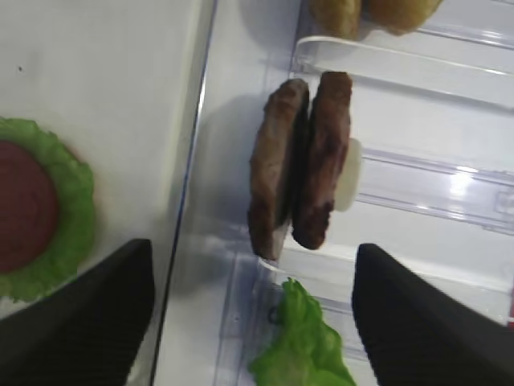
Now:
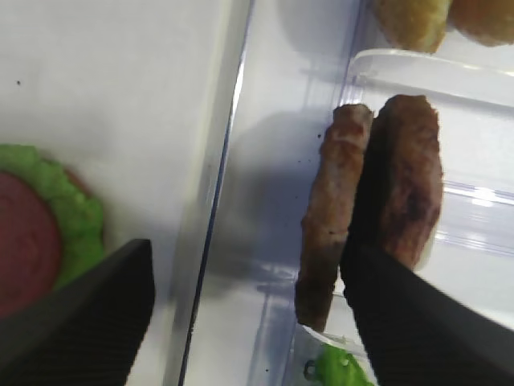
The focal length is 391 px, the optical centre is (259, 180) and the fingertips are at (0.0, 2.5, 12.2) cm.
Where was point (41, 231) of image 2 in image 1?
[40, 192]
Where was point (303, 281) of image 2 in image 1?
[252, 207]
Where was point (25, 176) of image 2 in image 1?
[26, 146]
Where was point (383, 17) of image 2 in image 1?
[313, 11]
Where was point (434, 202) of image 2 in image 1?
[342, 141]
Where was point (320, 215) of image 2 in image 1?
[261, 153]
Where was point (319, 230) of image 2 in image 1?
[261, 165]
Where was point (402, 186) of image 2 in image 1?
[321, 131]
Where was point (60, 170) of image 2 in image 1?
[57, 141]
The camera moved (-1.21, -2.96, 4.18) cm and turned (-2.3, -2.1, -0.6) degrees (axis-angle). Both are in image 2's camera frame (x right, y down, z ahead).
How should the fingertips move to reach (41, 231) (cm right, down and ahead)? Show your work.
Same point in image 1: (40, 192)
Lens distortion: small
Corrected for the turn = (40, 192) rotated by (2.3, 2.1, 0.6) degrees = (58, 174)
Disparity in y = 174 - 231 = -57 px
Pixels from centre = 174 - 180 = -6 px
Depth = (focal length * move down - pixels from centre * move ahead) / disparity = (391 * (-2.96) - (-6) * 4.18) / (-57) = (-1157.36 - (-25.08)) / (-57) = -1132.28 / (-57) = 19.9 cm
Right of the camera: about -11.0 cm
Down from the camera: about 2.5 cm
From the fingertips = (right, down, depth) - fingertips = (-11.0, 2.5, 19.9) - (0.0, 2.5, 12.2) = (-11.0, 0.0, 7.7) cm
Would closing now pinch that exact spot? no
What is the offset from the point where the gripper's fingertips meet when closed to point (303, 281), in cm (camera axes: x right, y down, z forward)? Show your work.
Same point in image 1: (252, 207)
Lens distortion: small
Corrected for the turn = (252, 207) rotated by (2.3, 2.1, 0.6) degrees = (266, 191)
Disparity in y = 191 - 281 = -90 px
Pixels from centre = 191 - 180 = 11 px
Depth = (focal length * move down - pixels from centre * move ahead) / disparity = (391 * (-2.96) - 11 * 4.18) / (-90) = (-1157.36 - 45.98) / (-90) = -1203.34 / (-90) = 13.4 cm
Right of the camera = (x - centre x) * depth / focal length = (303 - 259) * 13.4 / 391 = 1.5 cm
Down from the camera = (y - centre y) * depth / focal length = (281 - 180) * 13.4 / 391 = 3.5 cm
From the fingertips = (right, down, depth) - fingertips = (1.5, 3.5, 13.4) - (0.0, 2.5, 12.2) = (1.5, 1.0, 1.2) cm
Would closing now pinch that exact spot? maybe
